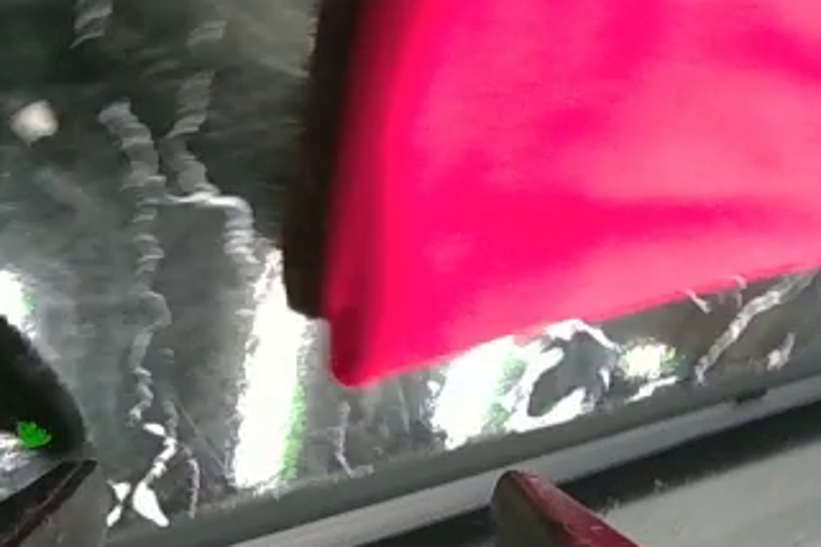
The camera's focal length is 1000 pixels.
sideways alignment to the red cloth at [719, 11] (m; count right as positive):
0.06
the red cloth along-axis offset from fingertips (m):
0.04
